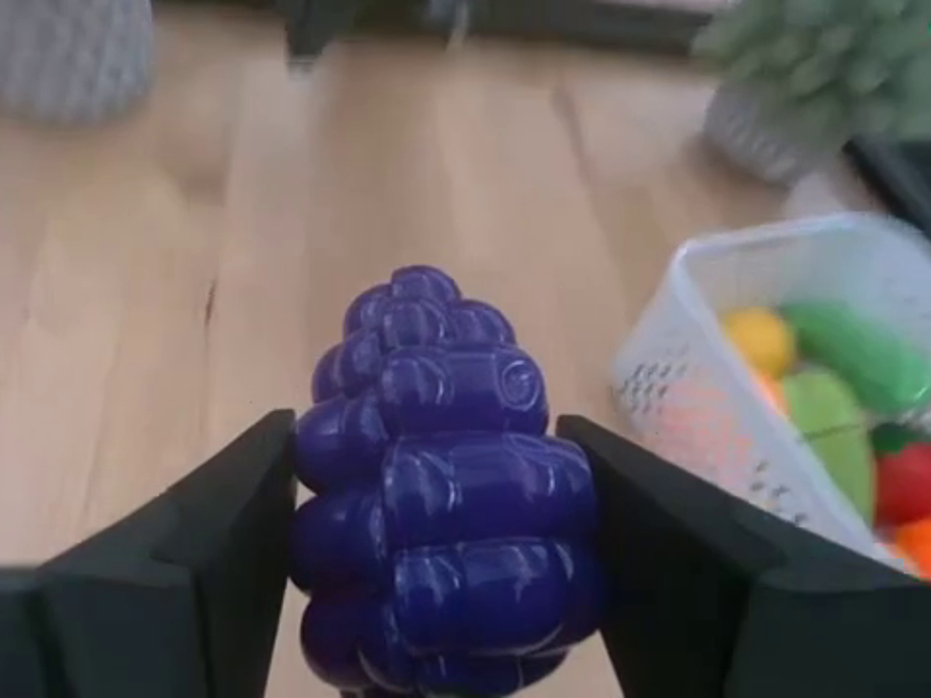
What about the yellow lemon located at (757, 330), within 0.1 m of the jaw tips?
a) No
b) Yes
a
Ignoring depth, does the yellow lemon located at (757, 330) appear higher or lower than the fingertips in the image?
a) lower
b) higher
b
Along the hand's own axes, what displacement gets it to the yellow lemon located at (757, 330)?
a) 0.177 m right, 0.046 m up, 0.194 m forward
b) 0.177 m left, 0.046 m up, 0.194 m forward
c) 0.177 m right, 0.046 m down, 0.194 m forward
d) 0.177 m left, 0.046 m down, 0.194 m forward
c
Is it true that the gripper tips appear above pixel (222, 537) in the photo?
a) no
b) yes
b
